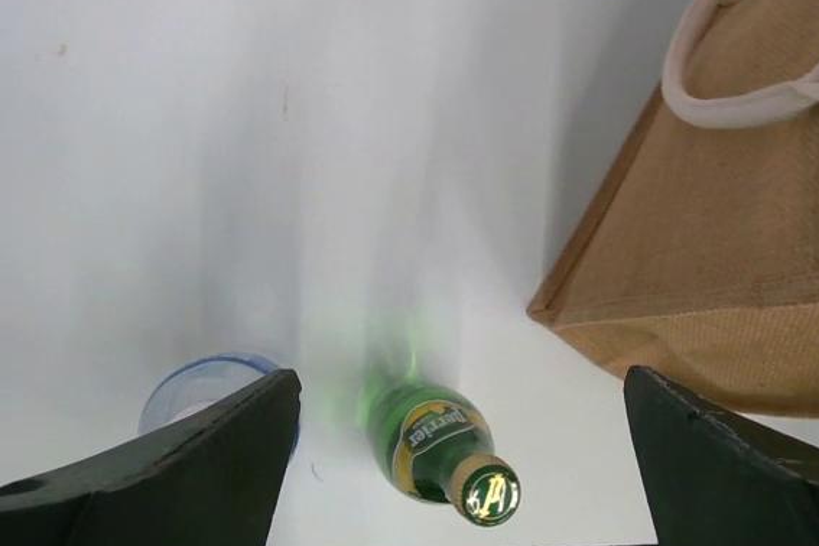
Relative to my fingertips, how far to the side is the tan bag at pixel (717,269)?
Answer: Roughly 12 cm to the right.
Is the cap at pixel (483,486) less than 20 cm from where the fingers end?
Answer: yes
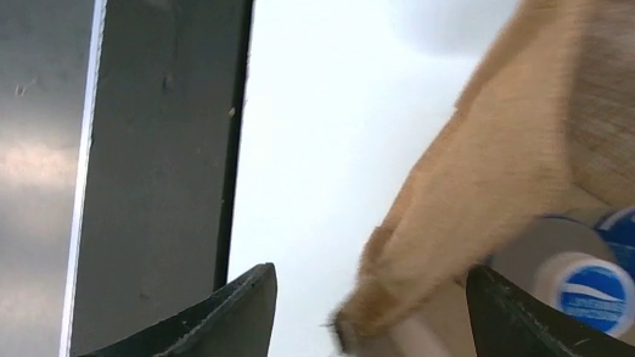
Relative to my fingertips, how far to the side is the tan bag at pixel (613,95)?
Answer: Roughly 12 cm to the right.
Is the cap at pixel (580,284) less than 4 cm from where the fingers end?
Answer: no
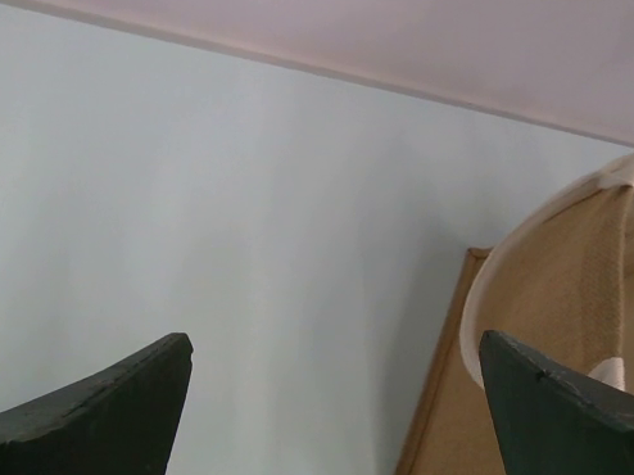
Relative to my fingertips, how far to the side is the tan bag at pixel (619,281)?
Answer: Roughly 16 cm to the right.
